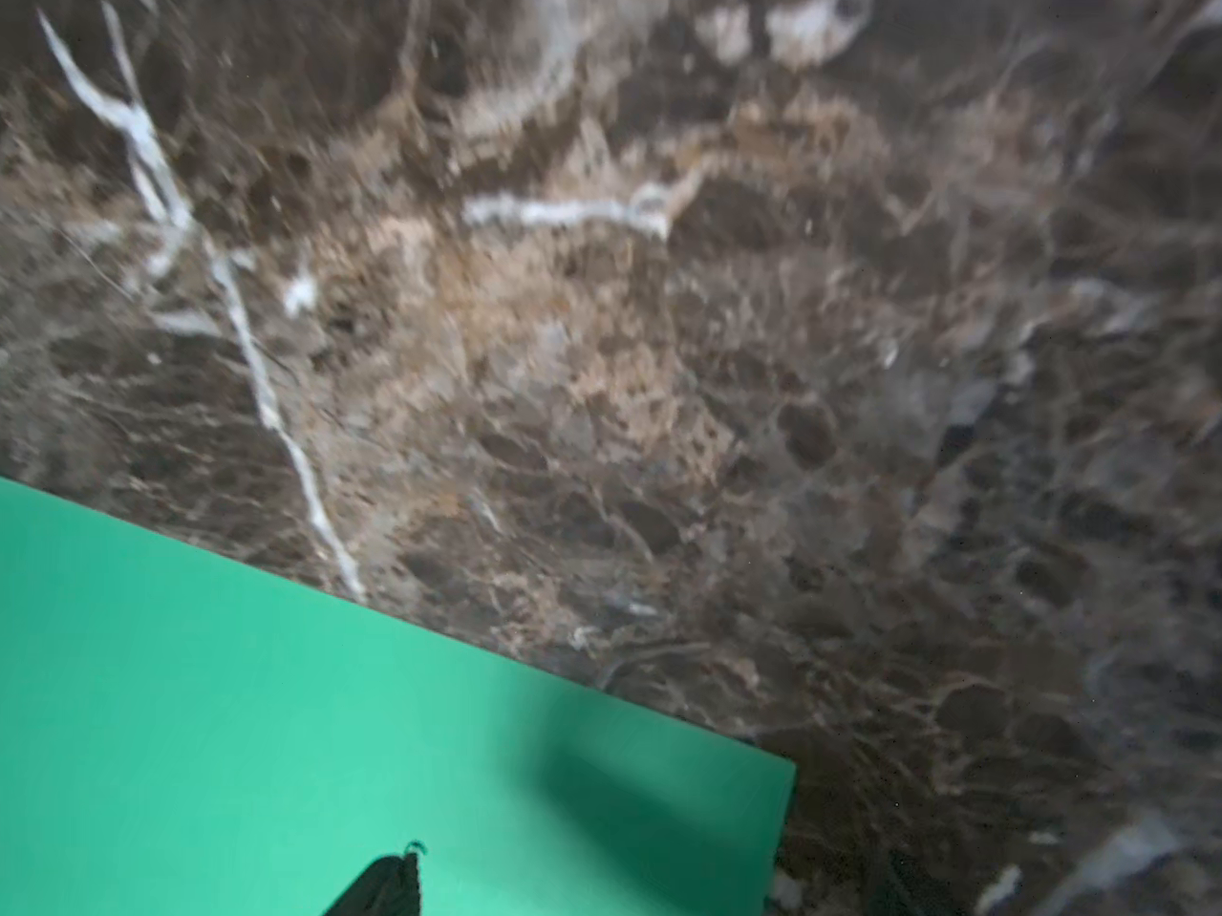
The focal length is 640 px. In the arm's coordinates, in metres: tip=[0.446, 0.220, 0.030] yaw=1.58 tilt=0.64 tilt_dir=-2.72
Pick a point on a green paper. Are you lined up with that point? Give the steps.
Green paper: pixel (189, 732)
Going straight down, the gripper lands at: (653, 851)
Offset right in the picture ≈ -0.102 m
Offset up in the picture ≈ 0.012 m
Picture right, in the arm's axes = (cos(yaw), sin(yaw)) = (cos(1.58), sin(1.58)) = (-0.009, 1.000)
Picture up, in the arm's axes = (-sin(yaw), cos(yaw)) = (-1.000, -0.009)
Move = offset right * picture right + offset up * picture up = -0.102 * (-0.009, 1.000) + 0.012 * (-1.000, -0.009) = (-0.011, -0.102) m
Goal = tip + move = (0.446, 0.220) + (-0.011, -0.102) = (0.435, 0.118) m
Length of the move = sqrt((-0.011)^2 + (-0.102)^2) = 0.103 m
Lined up (within 0.02 m)? 0.103 >= 0.02, so no
